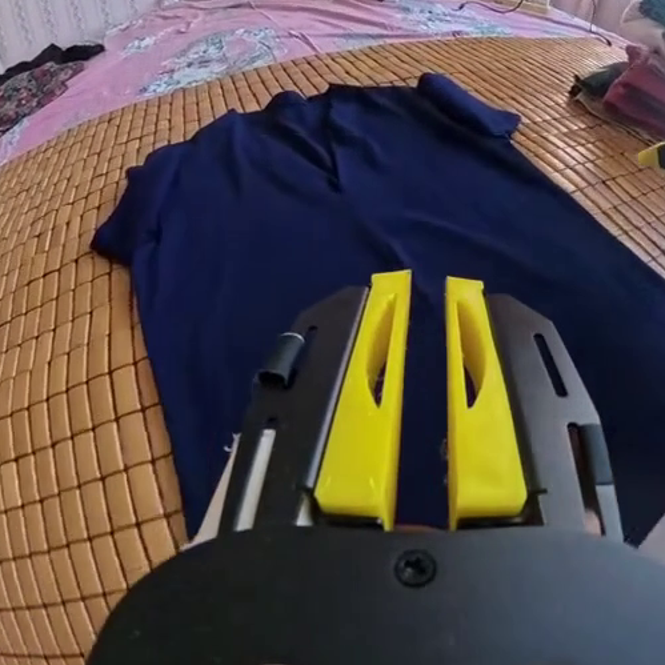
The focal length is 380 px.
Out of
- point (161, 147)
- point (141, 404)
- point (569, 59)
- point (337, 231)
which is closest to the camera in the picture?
point (141, 404)

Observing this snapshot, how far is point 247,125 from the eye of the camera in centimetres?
56.0

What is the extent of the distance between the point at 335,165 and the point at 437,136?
0.174 meters

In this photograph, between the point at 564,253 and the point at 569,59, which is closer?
the point at 564,253

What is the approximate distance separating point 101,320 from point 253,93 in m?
0.535

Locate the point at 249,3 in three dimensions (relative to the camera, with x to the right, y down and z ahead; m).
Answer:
(-0.442, -1.325, 1.190)

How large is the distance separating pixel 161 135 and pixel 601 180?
0.766 metres

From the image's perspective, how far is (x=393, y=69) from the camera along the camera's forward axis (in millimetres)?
674

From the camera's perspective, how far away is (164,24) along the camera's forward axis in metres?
1.157

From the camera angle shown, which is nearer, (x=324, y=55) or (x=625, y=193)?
(x=625, y=193)

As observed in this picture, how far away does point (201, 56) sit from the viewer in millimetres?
852

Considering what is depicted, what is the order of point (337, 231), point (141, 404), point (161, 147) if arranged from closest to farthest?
1. point (141, 404)
2. point (337, 231)
3. point (161, 147)

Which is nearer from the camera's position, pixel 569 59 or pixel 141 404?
pixel 141 404

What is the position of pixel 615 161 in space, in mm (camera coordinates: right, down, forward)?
(462, -278, 457)

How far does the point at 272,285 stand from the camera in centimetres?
39.1

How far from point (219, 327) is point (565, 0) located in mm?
2406

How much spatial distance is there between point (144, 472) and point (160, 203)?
32.1cm

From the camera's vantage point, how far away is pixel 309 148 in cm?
51.5

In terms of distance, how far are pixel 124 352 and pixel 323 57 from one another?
0.775 metres

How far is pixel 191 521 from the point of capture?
0.284 m

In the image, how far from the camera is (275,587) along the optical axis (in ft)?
0.172

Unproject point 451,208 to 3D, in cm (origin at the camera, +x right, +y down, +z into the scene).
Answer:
(14.2, -15.1, 42.5)

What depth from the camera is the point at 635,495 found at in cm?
24.0
